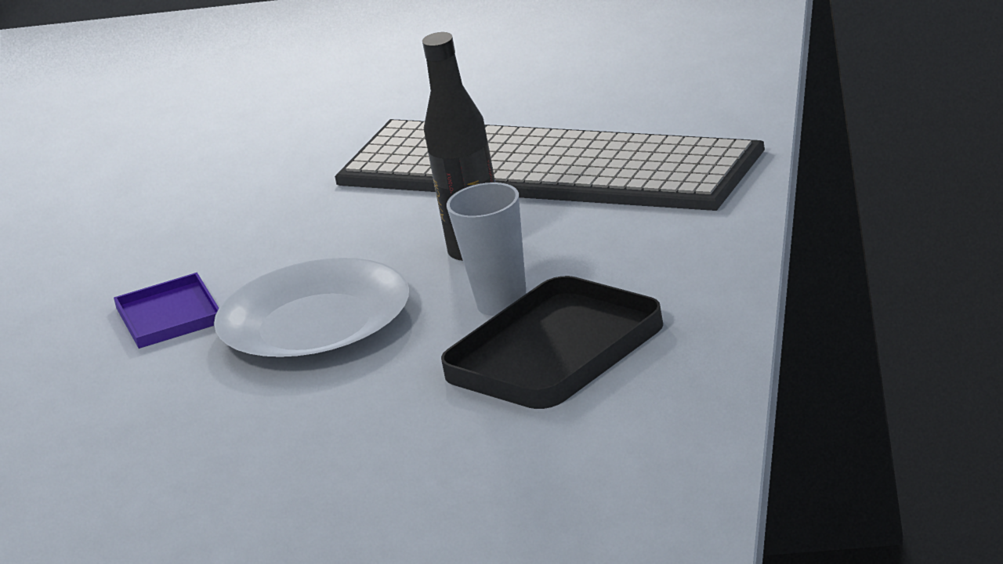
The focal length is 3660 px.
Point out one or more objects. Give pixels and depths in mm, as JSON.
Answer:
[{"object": "tray", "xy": [167, 310], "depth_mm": 3645}, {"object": "bottle", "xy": [452, 131], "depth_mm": 3571}]

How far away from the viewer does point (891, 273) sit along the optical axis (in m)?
5.184

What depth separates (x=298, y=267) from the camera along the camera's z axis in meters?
3.643

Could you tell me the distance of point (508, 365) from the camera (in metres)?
3.433

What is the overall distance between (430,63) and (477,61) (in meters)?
0.499

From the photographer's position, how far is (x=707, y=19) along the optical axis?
13.289 feet

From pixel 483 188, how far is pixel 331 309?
0.654 feet

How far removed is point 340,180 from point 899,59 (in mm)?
2132

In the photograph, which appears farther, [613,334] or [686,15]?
[686,15]

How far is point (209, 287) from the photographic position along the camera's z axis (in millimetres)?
3680

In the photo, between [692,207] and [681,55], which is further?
[681,55]

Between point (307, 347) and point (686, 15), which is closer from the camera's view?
point (307, 347)

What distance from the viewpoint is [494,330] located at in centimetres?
348.6

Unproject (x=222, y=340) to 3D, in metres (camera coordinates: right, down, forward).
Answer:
(-0.269, 0.056, 3.532)

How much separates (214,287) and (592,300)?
408 millimetres

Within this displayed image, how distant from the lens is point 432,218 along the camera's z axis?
12.246 feet

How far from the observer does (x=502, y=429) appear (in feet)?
10.946

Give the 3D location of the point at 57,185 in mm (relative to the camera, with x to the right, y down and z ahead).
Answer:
(-479, -104, 3951)
